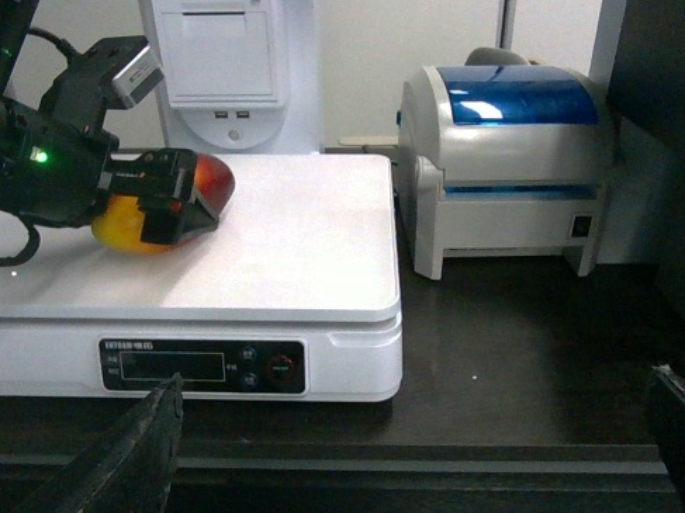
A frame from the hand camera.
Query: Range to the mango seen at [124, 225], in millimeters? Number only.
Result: 372
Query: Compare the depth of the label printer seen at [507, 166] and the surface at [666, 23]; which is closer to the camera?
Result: surface at [666, 23]
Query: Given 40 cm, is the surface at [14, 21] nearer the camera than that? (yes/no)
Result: yes
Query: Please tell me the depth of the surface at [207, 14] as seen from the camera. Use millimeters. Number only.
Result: 568
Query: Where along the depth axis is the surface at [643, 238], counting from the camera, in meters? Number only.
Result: 0.535
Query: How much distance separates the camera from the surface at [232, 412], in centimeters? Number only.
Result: 38.9
